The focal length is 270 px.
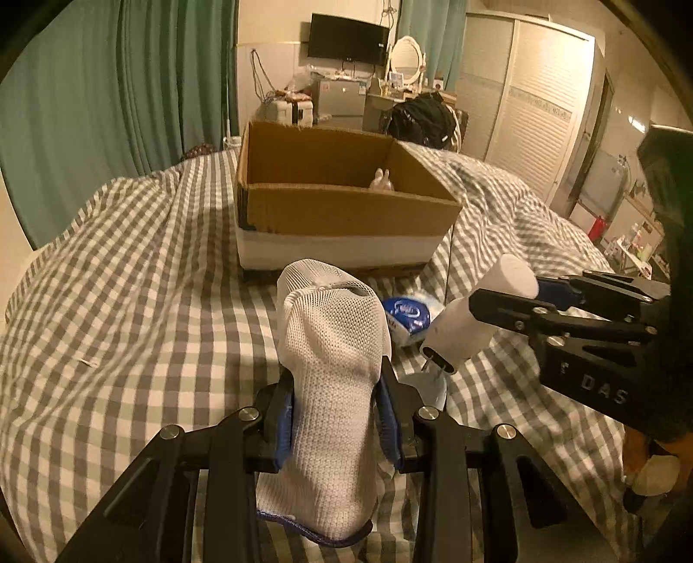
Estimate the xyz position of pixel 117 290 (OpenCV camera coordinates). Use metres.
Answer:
(-0.217, -0.006, 0.198)

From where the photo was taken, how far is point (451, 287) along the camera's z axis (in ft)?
0.968

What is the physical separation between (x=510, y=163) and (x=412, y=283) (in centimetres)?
259.2

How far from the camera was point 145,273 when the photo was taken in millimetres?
218

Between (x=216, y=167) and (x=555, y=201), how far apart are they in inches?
100.26

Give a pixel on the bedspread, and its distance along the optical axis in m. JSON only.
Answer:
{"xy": [130, 303], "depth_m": 0.190}

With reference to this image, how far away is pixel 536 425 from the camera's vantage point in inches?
5.59

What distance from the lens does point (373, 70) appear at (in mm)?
1760

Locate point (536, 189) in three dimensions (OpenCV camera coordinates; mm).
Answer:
(1813, -977, 1767)

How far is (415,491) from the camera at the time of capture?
5.90 inches

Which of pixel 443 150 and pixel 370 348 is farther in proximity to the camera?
pixel 443 150

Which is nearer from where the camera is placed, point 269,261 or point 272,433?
point 272,433

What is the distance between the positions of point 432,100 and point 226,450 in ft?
5.768

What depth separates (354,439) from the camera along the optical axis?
0.085m

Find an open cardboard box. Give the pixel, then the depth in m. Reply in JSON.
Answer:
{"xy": [347, 212], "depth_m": 0.211}

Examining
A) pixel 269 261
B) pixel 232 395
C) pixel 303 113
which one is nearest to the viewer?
pixel 232 395

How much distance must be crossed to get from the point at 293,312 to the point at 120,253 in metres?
0.259

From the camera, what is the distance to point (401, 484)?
0.502 ft

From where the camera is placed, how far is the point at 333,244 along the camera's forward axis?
9.25 inches

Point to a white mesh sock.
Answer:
[331,360]
